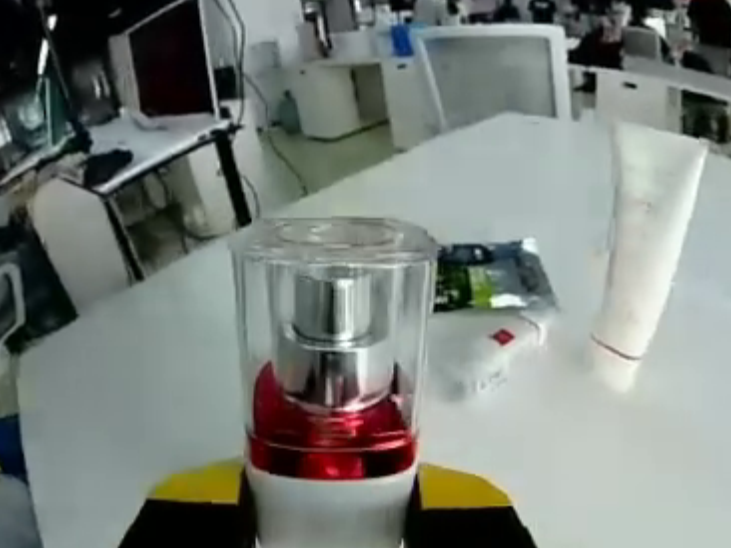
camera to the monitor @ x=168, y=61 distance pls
I'd say 0.669 m.
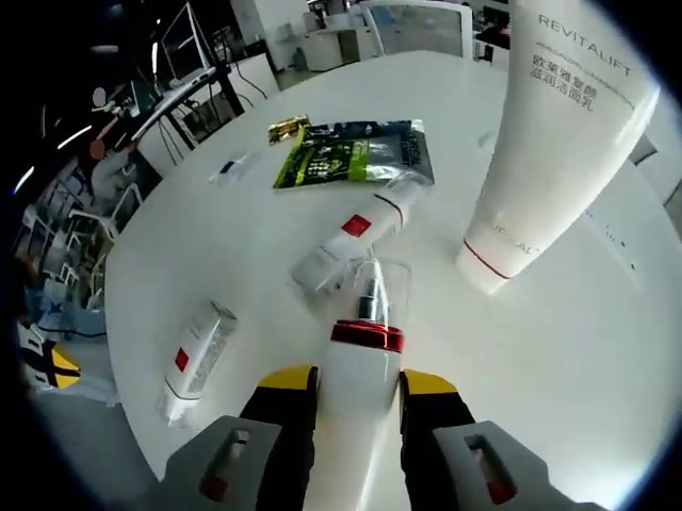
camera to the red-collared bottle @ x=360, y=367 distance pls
I'd say 0.088 m.
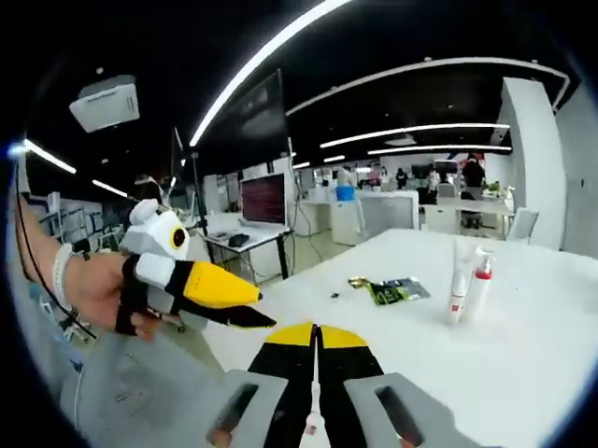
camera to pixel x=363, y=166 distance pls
I'd say 5.532 m.
